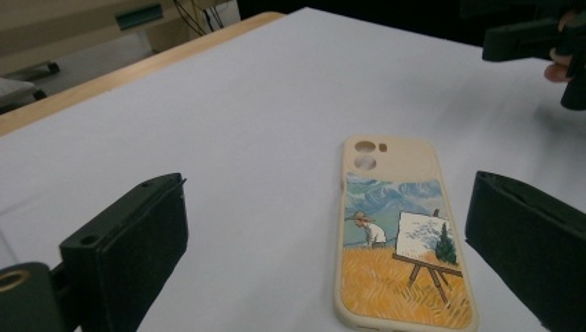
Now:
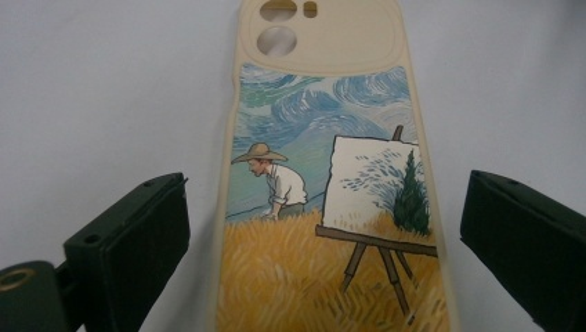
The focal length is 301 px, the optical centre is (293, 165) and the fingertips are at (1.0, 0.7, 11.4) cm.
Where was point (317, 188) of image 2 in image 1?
[392, 235]
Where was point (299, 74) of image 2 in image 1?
[378, 179]
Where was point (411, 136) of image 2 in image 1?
[443, 214]
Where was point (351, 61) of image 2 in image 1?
[408, 175]
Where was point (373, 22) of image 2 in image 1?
[419, 156]
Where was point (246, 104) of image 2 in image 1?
[351, 192]
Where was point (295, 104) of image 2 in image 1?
[377, 194]
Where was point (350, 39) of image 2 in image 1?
[406, 164]
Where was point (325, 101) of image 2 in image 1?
[394, 194]
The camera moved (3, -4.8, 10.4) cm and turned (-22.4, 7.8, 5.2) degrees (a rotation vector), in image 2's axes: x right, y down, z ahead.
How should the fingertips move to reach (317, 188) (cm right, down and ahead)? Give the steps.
Same point in image 1: (392, 235)
Lens distortion: small
Without the rotation = (392, 235) rotated by (22.4, -7.8, -5.2) degrees = (348, 108)
Parallax in y = 108 − 188 = -80 px
Pixels from centre = 108 − 165 = -57 px
Depth = (focal length × move down − pixels from centre × move ahead) / parallax = (301 × (-4.8) − (-57) × 10.4) / (-80) = (-1444.8 − (-592.8)) / (-80) = -852 / (-80) = 10.7 cm
Right of the camera = (x − centre x) × depth / focal length = (317 − 293) × 10.7 / 301 = 0.9 cm
Down from the camera = (y − centre y) × depth / focal length = (188 − 165) × 10.7 / 301 = 0.8 cm
Offset = (right, down, depth) − fingertips = (0.9, 0.8, 10.7) − (1.0, 0.7, 11.4) = (-0.1, 0.1, -0.7) cm
Between the fingers? yes
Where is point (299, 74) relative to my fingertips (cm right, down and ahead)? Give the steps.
Same point in image 1: (378, 179)
Lens distortion: small
Without the rotation = (378, 179) rotated by (22.4, -7.8, -5.2) degrees = (334, 52)
Parallax in x = 334 − 299 = 35 px
Pixels from centre = 334 − 293 = 41 px
Depth = (focal length × move right − pixels from centre × move ahead) / parallax = (301 × 3 − 41 × 10.4) / 35 = (903 − 426.4) / 35 = 476.6 / 35 = 13.6 cm
Right of the camera = (x − centre x) × depth / focal length = (299 − 293) × 13.6 / 301 = 0.3 cm
Down from the camera = (y − centre y) × depth / focal length = (74 − 165) × 13.6 / 301 = -4.1 cm
Offset = (right, down, depth) − fingertips = (0.3, -4.1, 13.6) − (1.0, 0.7, 11.4) = (-0.7, -4.8, 2.2) cm
Between the fingers? no
